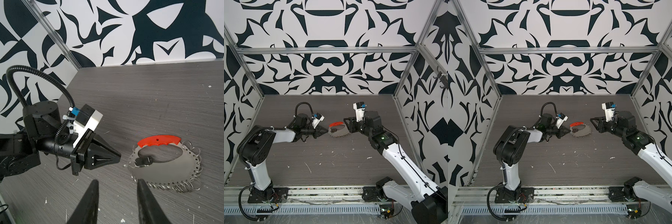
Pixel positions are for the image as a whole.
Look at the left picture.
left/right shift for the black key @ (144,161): right: 7.5 cm
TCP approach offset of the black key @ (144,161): 19.3 cm
